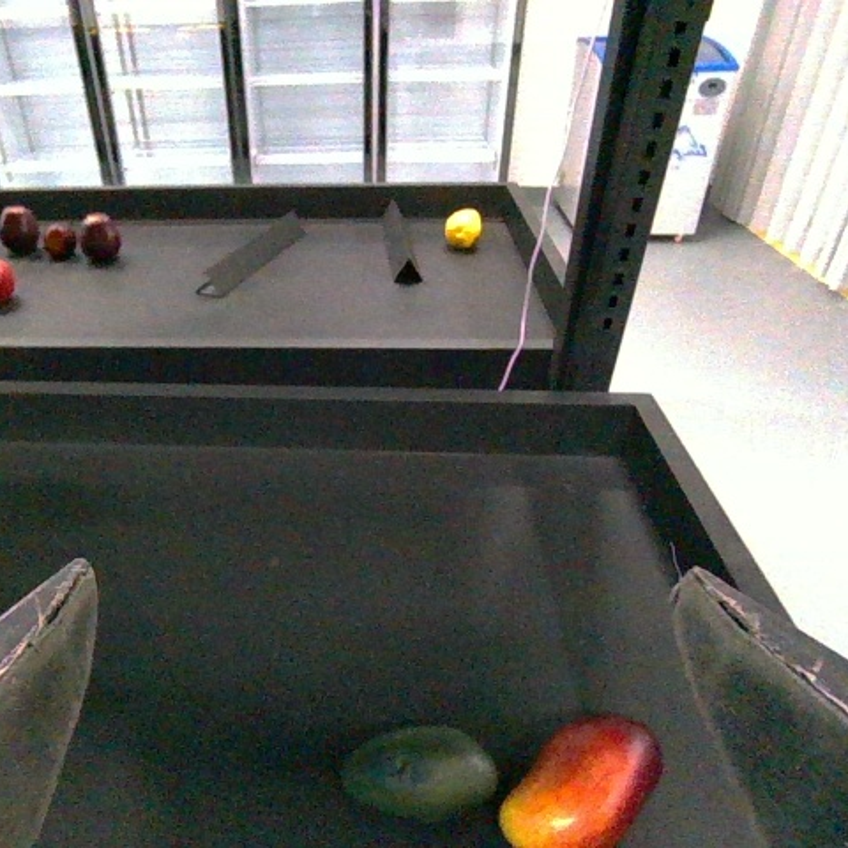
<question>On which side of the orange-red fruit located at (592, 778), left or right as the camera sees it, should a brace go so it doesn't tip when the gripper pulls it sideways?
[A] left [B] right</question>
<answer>[A]</answer>
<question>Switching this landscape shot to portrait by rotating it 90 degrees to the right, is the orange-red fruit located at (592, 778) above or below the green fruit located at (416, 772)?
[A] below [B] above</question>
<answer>[A]</answer>
